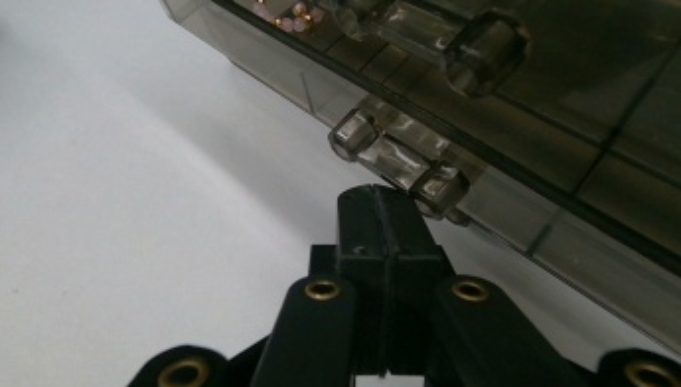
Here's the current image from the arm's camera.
Looking through the camera, the spot at column 0, row 103 is about 22.0 centimeters away.
Out of the spot at column 269, row 232 and the spot at column 522, row 16, the one further from the camera is the spot at column 269, row 232.
Of the spot at column 559, row 76 and the spot at column 119, row 28, the one nearer the lens is the spot at column 559, row 76.
The straight-line distance between the spot at column 622, row 97 and the spot at column 559, row 76 is 1.1 centimeters.
